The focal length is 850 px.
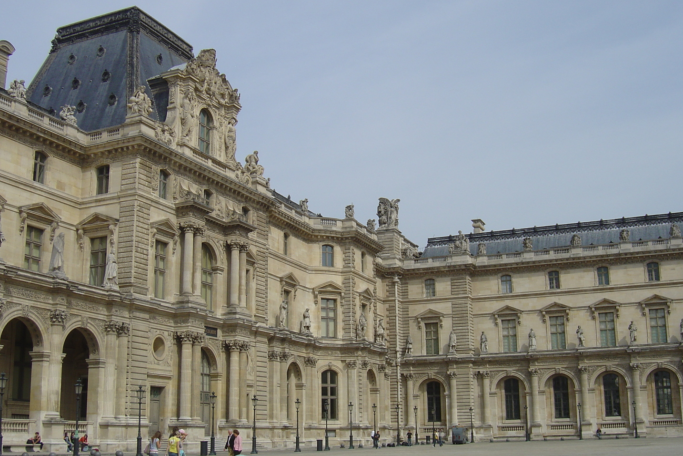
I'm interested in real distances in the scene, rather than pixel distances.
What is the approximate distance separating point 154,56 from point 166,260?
14428 millimetres

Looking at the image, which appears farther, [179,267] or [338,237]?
[338,237]

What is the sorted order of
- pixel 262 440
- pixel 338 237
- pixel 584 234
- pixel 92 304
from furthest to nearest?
pixel 584 234 → pixel 338 237 → pixel 262 440 → pixel 92 304

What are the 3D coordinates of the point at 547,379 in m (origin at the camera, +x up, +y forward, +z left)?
(-12.64, 70.76, -17.16)

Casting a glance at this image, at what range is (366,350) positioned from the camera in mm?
63321

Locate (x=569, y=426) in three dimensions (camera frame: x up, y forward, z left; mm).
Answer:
(-16168, 69190, -18570)

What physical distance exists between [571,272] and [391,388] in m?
18.3

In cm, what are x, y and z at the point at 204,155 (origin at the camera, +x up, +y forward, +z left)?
(417, 4862, 790)

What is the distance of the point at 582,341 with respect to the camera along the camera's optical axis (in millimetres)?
69866

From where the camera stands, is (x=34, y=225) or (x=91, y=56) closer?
(x=34, y=225)

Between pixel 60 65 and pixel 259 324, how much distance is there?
66.7ft

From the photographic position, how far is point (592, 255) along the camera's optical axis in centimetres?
7129

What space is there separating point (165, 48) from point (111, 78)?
640 centimetres

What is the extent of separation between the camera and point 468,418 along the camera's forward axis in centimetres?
7117

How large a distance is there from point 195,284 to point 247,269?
6.90m

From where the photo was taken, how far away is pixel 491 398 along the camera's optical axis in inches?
2830

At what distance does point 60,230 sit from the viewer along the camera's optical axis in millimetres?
42593

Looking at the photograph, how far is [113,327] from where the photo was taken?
40.4 m

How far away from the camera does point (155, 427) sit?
42874 mm

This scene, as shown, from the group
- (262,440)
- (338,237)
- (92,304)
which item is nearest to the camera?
(92,304)

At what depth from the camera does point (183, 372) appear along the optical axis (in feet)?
145

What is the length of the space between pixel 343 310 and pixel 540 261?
19.8 m

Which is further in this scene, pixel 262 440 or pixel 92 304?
pixel 262 440
